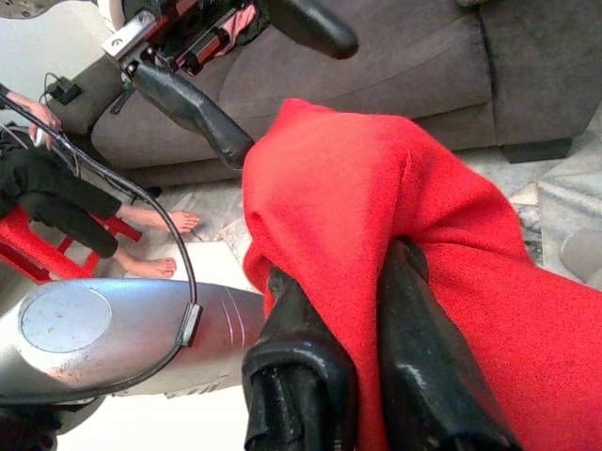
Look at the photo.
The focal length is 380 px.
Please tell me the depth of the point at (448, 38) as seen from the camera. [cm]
approx. 70.4 cm
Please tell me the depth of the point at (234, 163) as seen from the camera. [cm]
approx. 17.6 cm
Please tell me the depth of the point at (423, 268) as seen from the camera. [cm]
approx. 8.2 cm
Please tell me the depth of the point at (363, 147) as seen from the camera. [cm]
approx. 8.3 cm
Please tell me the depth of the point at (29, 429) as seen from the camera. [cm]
approx. 24.7 cm
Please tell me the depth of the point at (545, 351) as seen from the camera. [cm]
approx. 8.5 cm
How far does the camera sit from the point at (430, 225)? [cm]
approx. 9.8 cm
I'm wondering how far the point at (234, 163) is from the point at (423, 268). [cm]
approx. 11.6 cm
